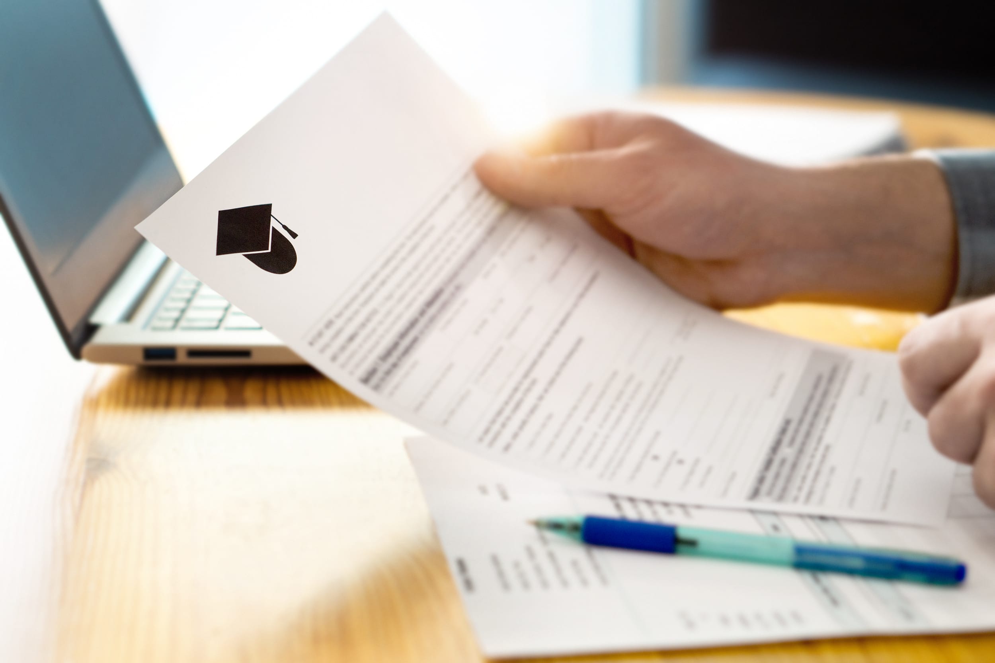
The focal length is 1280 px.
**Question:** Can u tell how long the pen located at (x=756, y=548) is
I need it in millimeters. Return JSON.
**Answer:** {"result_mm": 130}

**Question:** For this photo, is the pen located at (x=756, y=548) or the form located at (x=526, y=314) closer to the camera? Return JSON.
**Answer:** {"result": "pen"}

